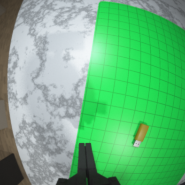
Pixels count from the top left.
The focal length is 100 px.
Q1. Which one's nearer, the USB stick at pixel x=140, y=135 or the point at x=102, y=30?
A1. USB stick at pixel x=140, y=135

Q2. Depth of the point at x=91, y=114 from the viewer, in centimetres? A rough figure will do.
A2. 16

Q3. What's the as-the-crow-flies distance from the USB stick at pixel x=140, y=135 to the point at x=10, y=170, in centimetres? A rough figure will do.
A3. 181

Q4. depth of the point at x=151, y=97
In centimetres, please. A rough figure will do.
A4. 15

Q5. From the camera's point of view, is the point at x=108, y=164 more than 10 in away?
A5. no

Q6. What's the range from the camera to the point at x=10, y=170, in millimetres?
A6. 774

